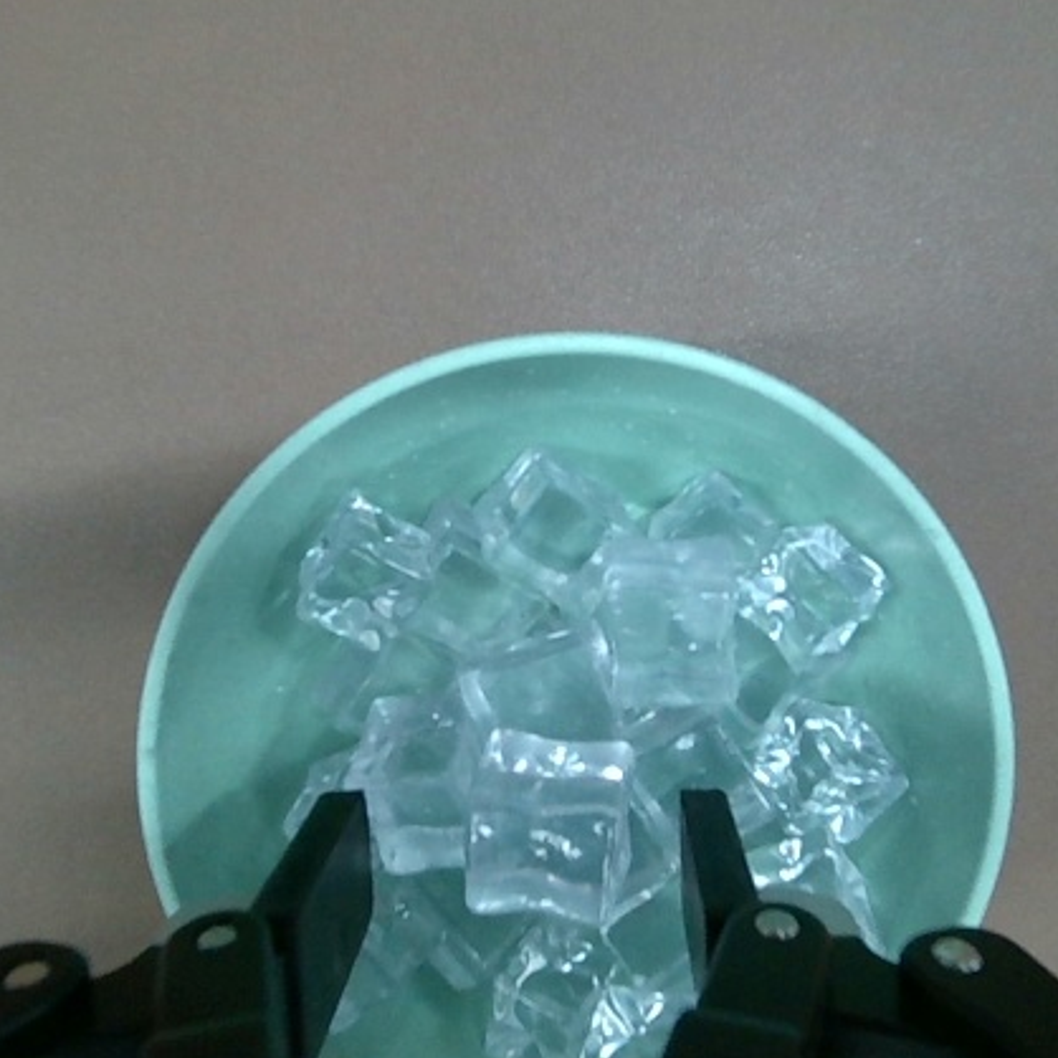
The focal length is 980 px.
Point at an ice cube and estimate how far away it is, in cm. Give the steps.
Location: (816, 591)
Opposite edges: (771, 636), (851, 547)
Apparent span = √((851 - 771)² + (636 - 547)²) = 120 px
True span ≈ 2.1 cm
Depth = focal length × true span / apparent span = 980 × 2.1 / 120 = 17.1 cm
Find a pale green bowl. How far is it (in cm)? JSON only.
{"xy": [651, 413], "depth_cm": 16.5}
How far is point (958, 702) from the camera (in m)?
0.157
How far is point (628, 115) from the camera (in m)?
0.195
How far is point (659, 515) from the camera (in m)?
0.175
